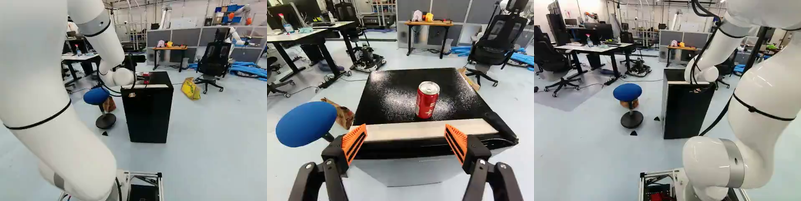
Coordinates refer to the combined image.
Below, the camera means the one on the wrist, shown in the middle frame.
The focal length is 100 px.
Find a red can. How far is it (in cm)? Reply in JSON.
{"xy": [425, 104], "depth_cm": 26.6}
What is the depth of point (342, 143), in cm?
12.9
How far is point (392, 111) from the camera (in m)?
0.346
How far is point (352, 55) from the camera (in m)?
2.095
